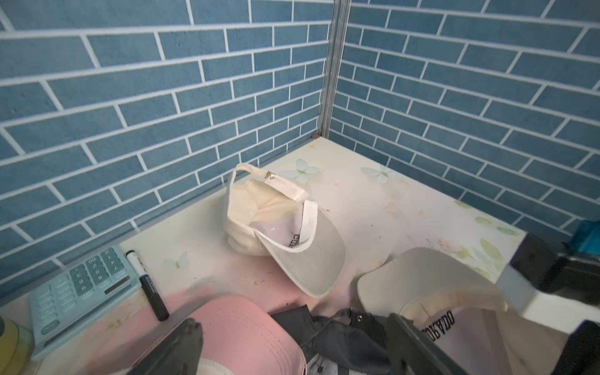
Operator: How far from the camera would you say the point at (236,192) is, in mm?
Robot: 399
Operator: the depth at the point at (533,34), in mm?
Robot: 391
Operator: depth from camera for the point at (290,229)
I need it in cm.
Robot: 43.1
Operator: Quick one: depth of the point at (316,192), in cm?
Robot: 52.7
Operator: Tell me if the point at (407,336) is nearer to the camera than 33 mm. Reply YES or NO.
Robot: NO.
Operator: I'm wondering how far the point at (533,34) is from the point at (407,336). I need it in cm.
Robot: 61.3
